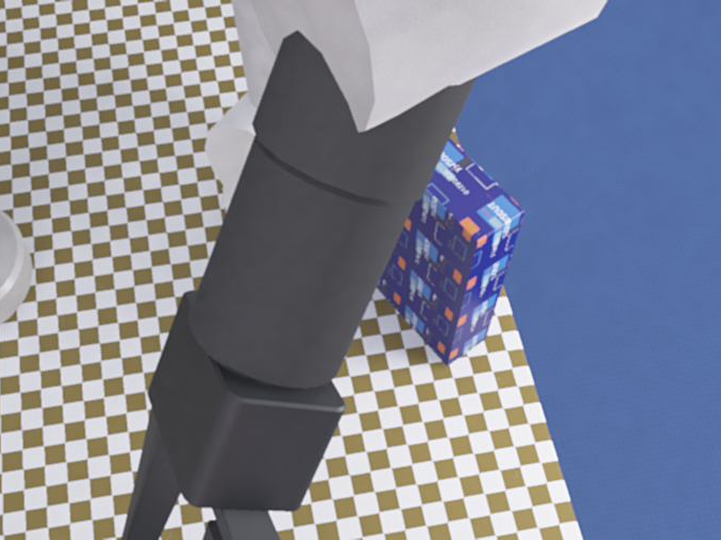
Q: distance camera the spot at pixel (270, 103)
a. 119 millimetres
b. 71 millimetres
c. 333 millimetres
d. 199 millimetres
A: c
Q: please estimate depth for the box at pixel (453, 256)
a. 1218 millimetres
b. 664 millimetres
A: b
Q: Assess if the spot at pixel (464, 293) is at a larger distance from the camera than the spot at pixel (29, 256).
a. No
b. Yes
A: a
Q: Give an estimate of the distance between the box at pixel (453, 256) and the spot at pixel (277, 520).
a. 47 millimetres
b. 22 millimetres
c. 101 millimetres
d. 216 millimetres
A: d
